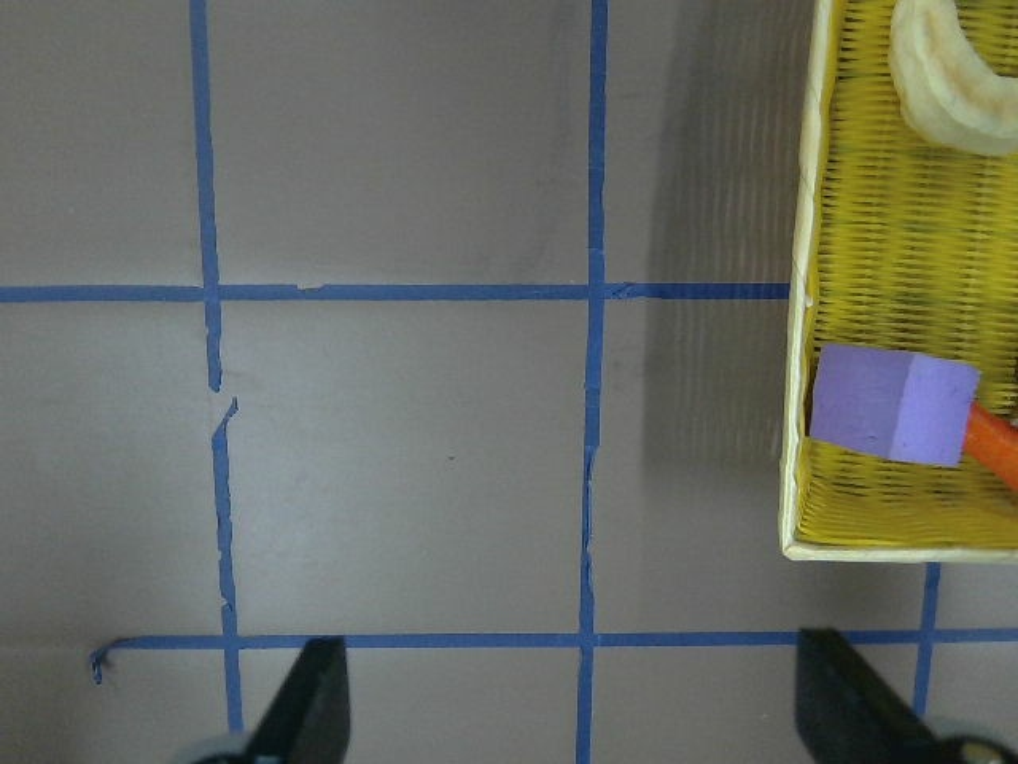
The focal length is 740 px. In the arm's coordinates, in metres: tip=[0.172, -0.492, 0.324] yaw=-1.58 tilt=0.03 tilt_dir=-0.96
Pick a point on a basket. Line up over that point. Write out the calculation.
Basket: pixel (907, 223)
Where the gripper would land: (524, 429)
Error right in the image ≈ 0.240 m
Error up in the image ≈ 0.125 m
Image right, in the arm's axes = (cos(yaw), sin(yaw)) = (cos(-1.58), sin(-1.58)) = (-0.009, -1.000)
Image up, in the arm's axes = (-sin(yaw), cos(yaw)) = (1.000, -0.009)
Move = error right × image right + error up × image up = 0.240 × (-0.009, -1.000) + 0.125 × (1.000, -0.009) = (0.123, -0.241) m
Target = tip + move = (0.172, -0.492) + (0.123, -0.241) = (0.295, -0.733) m
Length of the move = √(0.123² + (-0.241)²) = 0.271 m
Lined up to begin with (within 0.02 m)? 0.271 ≥ 0.02, so no
